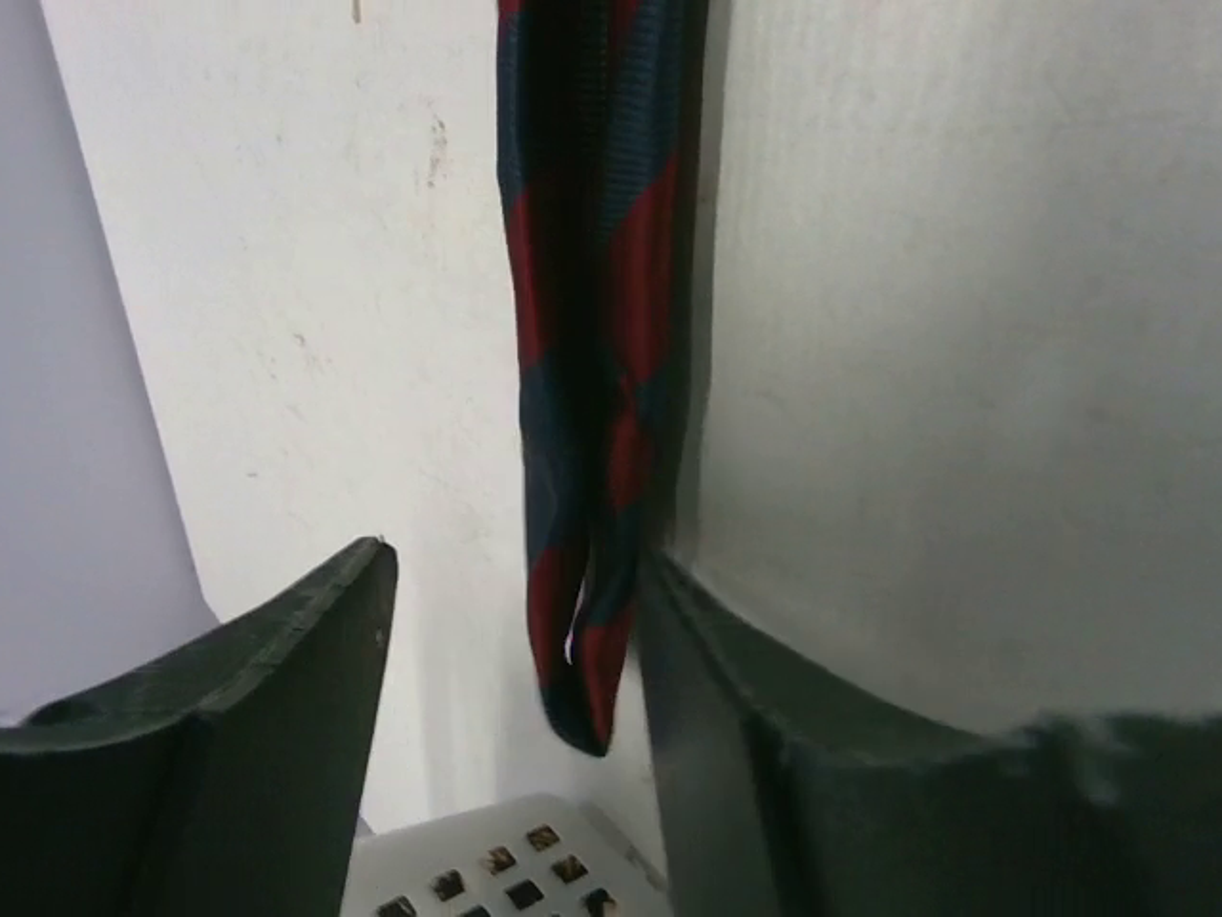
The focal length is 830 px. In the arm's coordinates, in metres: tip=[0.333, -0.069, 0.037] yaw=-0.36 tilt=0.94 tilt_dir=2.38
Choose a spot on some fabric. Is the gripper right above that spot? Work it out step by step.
Fabric: at (592, 62)
Spot straight below the gripper: (552, 543)
Offset right in the picture: about -0.008 m (measured parallel to the ground, though from here the point appears right of the landing spot)
Offset up in the picture: about 0.080 m
Picture right, in the arm's axes = (cos(yaw), sin(yaw)) = (cos(-0.36), sin(-0.36)) = (0.936, -0.352)
Picture up, in the arm's axes = (-sin(yaw), cos(yaw)) = (0.352, 0.936)
Move = offset right * picture right + offset up * picture up = -0.008 * (0.936, -0.352) + 0.080 * (0.352, 0.936) = (0.021, 0.078) m
Target = tip + move = (0.333, -0.069) + (0.021, 0.078) = (0.354, 0.009) m
Distance to move = sqrt(0.021^2 + 0.078^2) = 0.081 m
Lined up (within 0.02 m)? 0.081 >= 0.02, so no
